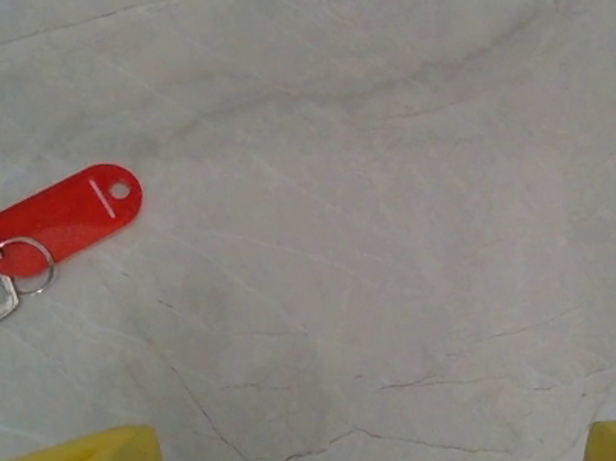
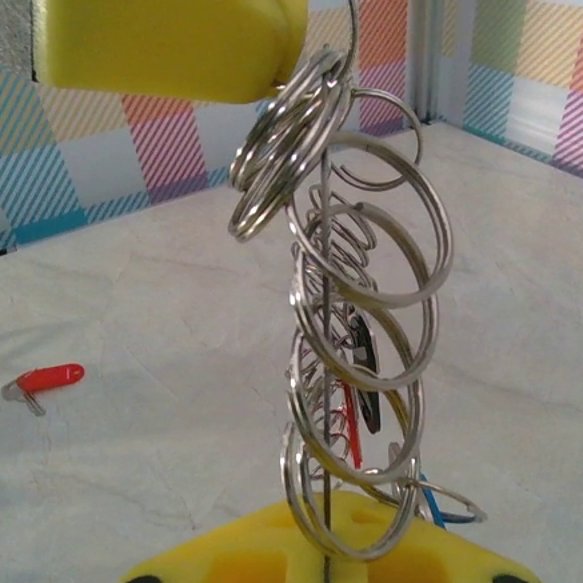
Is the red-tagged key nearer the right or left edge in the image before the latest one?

left

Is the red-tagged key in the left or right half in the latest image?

left

